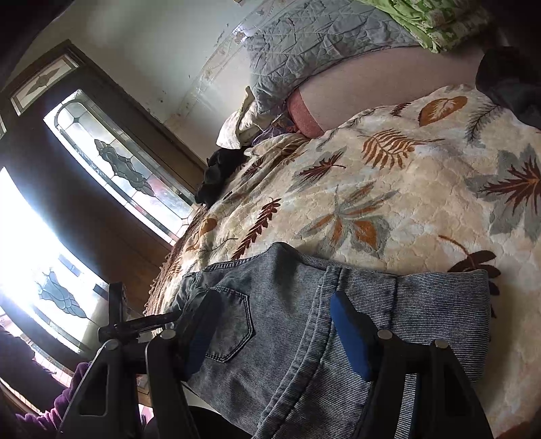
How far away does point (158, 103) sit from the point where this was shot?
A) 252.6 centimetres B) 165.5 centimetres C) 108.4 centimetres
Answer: C)
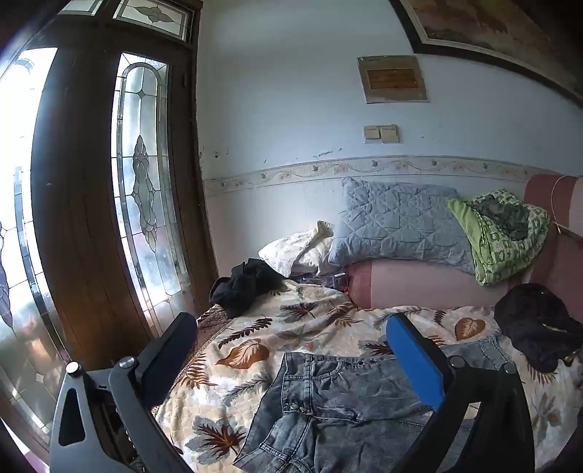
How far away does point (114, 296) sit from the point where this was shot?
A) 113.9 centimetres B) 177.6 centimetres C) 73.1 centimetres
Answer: C)
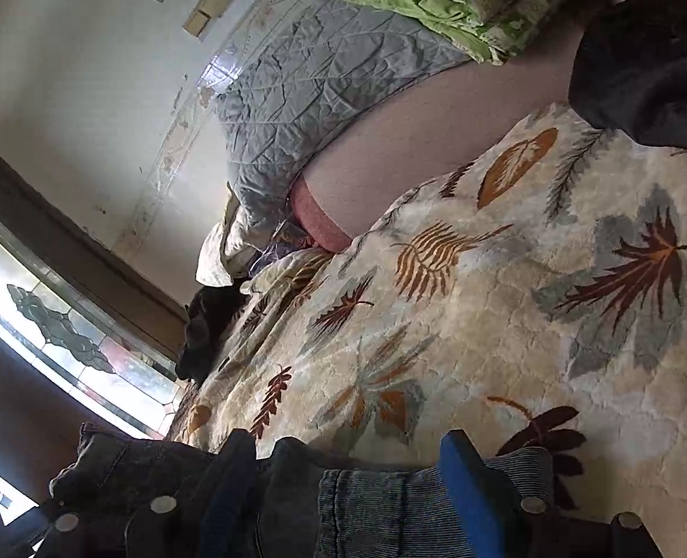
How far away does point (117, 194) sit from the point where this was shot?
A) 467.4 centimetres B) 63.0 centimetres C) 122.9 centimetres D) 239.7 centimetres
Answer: C)
